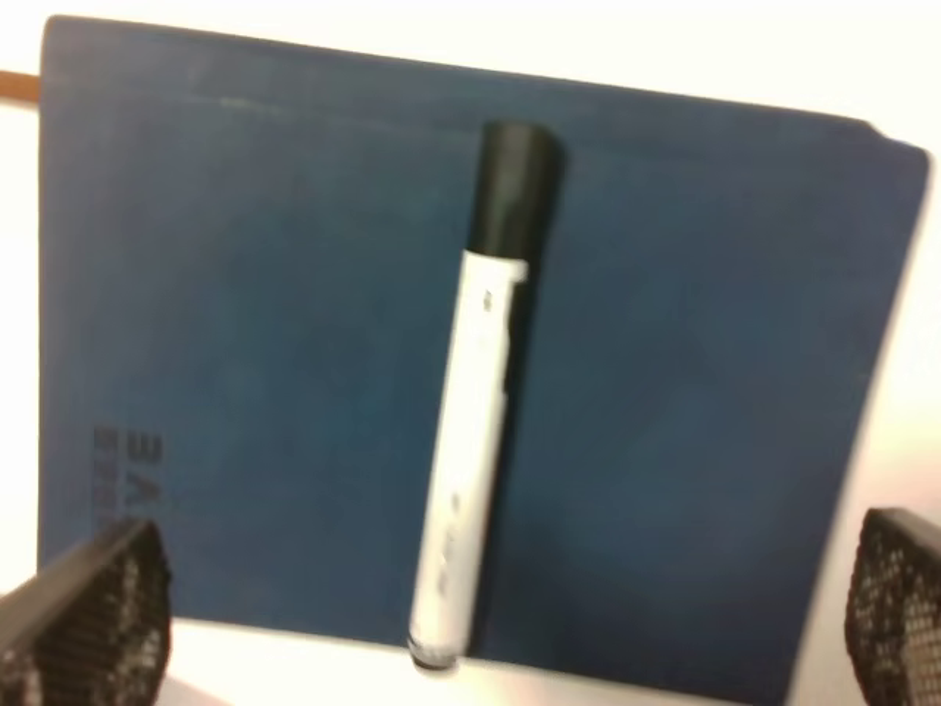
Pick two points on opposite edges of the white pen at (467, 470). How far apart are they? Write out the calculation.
True size ≈ 13.9 cm
Endpoints: (435, 667), (525, 123)
Size in pixels = √((525 - 435)² + (667 - 123)²) = 551 px
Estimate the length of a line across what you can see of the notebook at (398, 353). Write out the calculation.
True size ≈ 21.3 cm
Endpoints: (41, 302), (859, 419)
Size in pixels = √((859 - 41)² + (419 - 302)²) = 826 px
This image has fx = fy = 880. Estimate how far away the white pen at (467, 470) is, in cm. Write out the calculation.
Depth = focal length · true size / size in pixels = 880 · 13.9 / 551 = 22.2 cm
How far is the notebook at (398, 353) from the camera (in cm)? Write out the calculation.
Depth = focal length · true size / size in pixels = 880 · 21.3 / 826 = 22.7 cm
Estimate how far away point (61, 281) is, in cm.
23.3
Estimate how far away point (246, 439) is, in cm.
23.8
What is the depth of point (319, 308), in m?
0.228
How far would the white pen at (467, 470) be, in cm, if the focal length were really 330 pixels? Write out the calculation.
Depth = focal length · true size / size in pixels = 330 · 13.9 / 551 = 8.3 cm
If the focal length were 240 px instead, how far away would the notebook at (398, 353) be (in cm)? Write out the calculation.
Depth = focal length · true size / size in pixels = 240 · 21.3 / 826 = 6.2 cm
